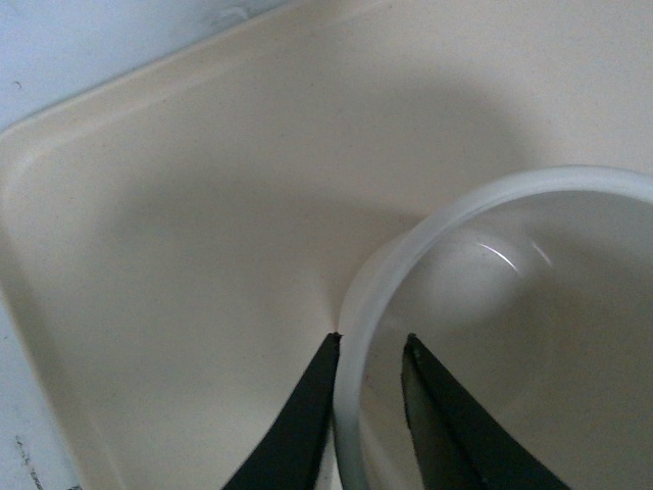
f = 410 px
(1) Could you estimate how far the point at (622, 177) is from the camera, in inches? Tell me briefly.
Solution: Maybe 3.0 inches.
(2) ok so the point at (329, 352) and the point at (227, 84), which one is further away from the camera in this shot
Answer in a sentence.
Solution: The point at (227, 84) is more distant.
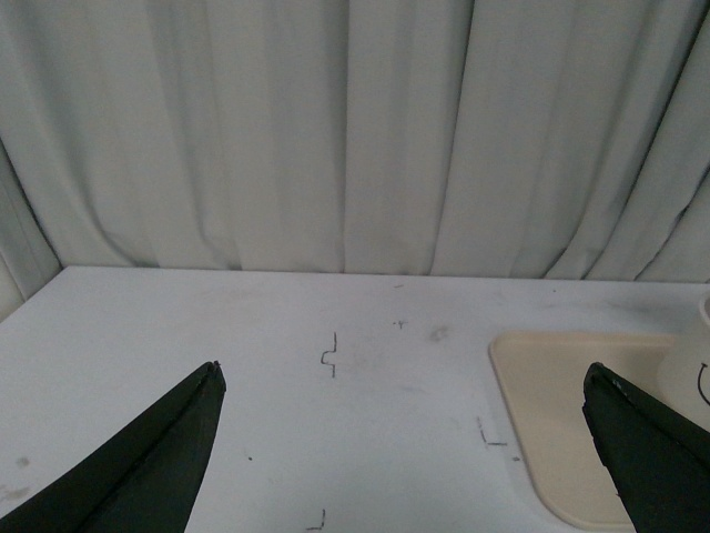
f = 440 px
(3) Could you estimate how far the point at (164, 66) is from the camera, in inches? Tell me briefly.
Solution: Maybe 17.7 inches.
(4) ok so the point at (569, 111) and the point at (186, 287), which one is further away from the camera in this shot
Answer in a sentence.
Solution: The point at (186, 287) is more distant.
